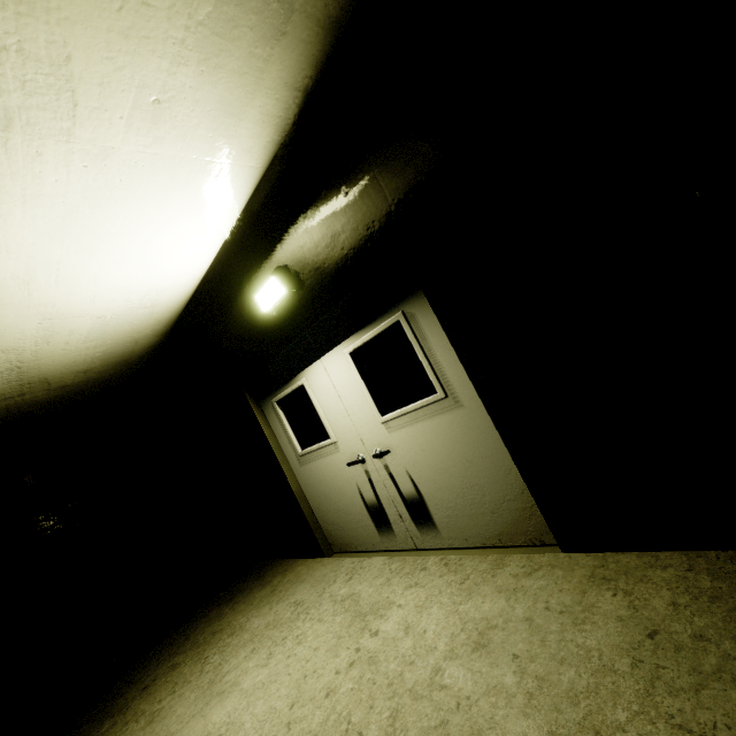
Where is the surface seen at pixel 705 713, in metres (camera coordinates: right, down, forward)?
(1.25, 1.28, 1.36)

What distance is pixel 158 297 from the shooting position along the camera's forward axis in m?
3.81

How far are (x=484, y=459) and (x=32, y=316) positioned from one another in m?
3.93

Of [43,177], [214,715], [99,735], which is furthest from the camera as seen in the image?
[99,735]

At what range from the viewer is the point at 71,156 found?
6.53 ft

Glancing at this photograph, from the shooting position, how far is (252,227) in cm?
345

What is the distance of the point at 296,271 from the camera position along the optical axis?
3.49 m

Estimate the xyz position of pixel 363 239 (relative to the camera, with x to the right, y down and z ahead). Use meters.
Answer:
(-0.03, -1.00, 2.88)

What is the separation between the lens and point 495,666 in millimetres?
1982

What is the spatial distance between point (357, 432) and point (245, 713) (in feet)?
7.41

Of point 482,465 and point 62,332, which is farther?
point 62,332

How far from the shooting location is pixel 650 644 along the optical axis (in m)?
1.69

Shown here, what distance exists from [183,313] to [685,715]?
5.01 meters

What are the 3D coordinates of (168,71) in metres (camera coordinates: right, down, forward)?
(-0.99, -1.47, 1.83)

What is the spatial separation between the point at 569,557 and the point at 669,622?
76cm

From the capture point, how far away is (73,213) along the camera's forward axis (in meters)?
2.33

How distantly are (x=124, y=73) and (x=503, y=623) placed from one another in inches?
141

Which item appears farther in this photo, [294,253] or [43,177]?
[294,253]

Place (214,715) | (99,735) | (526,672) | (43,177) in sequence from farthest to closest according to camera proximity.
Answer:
1. (99,735)
2. (214,715)
3. (43,177)
4. (526,672)

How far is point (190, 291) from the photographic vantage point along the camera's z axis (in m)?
4.03

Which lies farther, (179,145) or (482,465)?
(482,465)

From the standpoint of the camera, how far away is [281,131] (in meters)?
2.54

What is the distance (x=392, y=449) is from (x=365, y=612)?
1366mm
